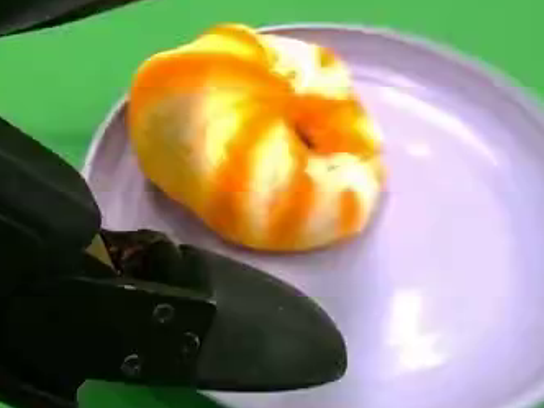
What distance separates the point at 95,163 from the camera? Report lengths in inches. Depth: 9.9 in.
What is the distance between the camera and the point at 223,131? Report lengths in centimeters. It's roughly 23.7 cm from the lens.
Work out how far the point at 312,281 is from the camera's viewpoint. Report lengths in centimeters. 25.1 cm or so.
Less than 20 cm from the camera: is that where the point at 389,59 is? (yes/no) No.
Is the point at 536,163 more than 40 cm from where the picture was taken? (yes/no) No.
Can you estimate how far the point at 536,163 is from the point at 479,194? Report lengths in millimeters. approx 29 mm
